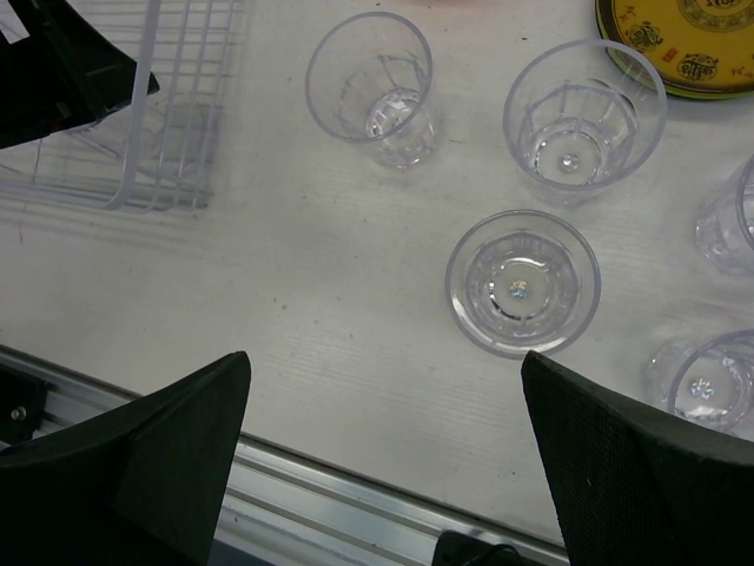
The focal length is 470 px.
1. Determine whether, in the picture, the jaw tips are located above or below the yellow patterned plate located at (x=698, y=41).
below
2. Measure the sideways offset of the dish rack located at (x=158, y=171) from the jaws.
213 millimetres to the left
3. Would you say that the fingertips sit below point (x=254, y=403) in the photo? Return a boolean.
false
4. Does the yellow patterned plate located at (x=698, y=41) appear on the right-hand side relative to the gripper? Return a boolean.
true
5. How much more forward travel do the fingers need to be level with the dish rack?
280 millimetres
